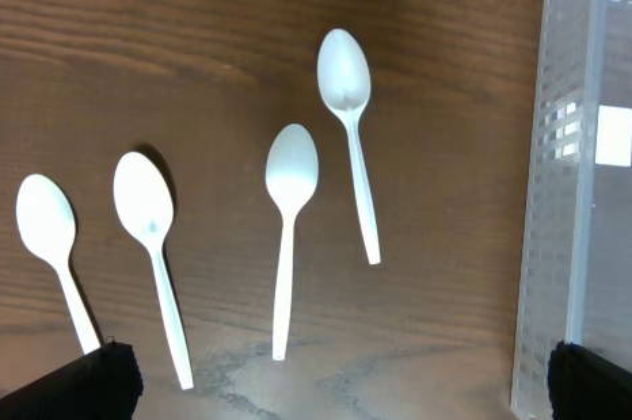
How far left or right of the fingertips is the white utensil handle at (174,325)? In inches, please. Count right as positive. -4.5
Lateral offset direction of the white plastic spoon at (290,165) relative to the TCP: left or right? left
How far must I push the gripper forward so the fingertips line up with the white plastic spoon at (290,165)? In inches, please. 8.9
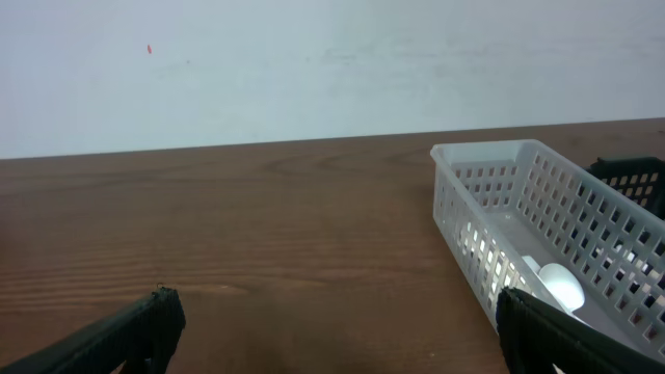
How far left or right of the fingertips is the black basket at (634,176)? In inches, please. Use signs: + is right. +12.6
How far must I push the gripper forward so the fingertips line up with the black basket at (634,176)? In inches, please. 10.1
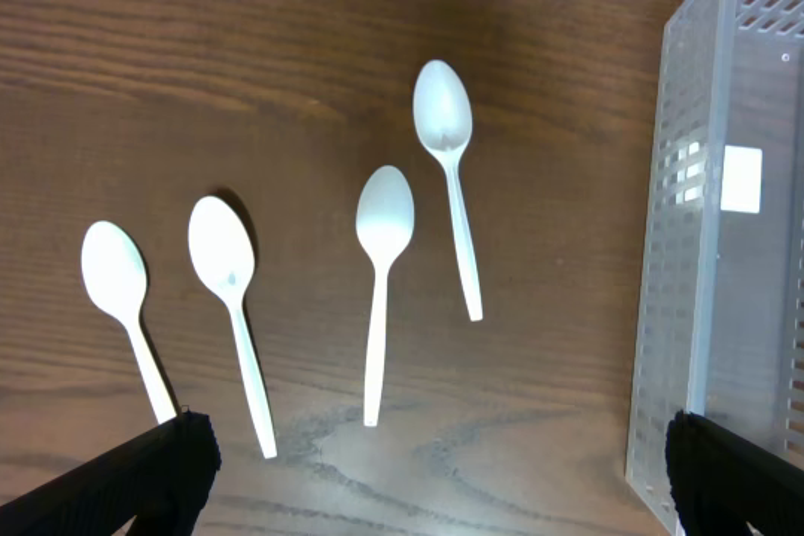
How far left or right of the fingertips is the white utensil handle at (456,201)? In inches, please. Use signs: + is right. +0.6
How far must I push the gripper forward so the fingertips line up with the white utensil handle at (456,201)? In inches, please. 9.3
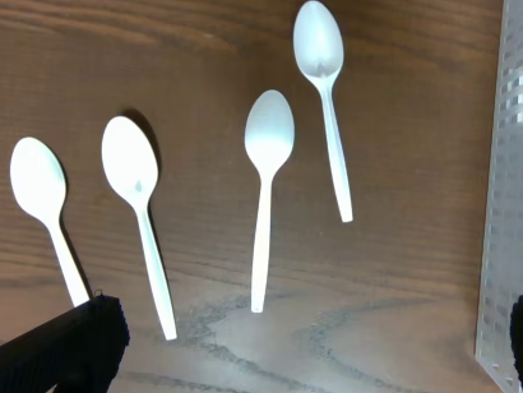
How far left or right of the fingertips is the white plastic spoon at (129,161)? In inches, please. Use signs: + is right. -5.3
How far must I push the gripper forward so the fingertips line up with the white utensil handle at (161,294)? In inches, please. 6.6
